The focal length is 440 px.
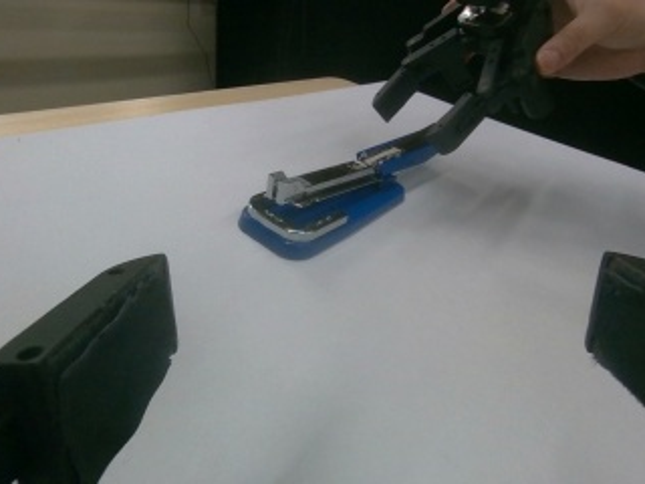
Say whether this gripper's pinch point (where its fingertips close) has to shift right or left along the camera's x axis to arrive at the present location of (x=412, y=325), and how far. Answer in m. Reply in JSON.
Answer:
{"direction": "right", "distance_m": 0.035}

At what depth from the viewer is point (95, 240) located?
0.815ft

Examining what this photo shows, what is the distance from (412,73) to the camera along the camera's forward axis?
1.142 ft

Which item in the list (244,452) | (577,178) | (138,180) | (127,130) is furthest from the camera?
(577,178)

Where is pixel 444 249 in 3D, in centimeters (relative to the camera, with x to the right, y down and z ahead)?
(8.4, 0.5, 30.0)

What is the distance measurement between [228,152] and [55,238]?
0.531ft

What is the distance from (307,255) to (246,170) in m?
0.119

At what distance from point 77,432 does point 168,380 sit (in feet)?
0.416

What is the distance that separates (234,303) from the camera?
0.737 ft

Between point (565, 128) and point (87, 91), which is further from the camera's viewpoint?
point (87, 91)

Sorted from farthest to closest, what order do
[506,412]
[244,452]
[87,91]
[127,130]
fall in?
[87,91], [127,130], [506,412], [244,452]

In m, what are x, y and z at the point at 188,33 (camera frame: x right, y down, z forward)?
(-0.464, -0.723, 1.522)

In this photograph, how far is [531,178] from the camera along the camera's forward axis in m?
0.441

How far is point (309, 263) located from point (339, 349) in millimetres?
68

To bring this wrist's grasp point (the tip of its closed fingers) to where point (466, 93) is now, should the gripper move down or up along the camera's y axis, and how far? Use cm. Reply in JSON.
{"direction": "up", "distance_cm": 10.6}

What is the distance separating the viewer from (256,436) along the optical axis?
0.167 metres

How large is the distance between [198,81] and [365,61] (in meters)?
0.809

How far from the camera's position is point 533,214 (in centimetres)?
37.2

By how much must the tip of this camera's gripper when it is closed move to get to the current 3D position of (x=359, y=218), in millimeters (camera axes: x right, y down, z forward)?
(13, -23, 185)

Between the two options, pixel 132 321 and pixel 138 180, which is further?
pixel 138 180

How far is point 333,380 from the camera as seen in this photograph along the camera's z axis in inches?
7.65

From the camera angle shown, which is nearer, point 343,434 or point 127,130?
point 343,434

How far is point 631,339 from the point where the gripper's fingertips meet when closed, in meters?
0.057

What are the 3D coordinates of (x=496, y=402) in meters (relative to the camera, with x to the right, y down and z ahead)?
(0.080, 0.073, 0.197)

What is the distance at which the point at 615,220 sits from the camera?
392 mm

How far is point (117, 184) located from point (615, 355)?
29.9cm

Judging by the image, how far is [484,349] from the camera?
0.735ft
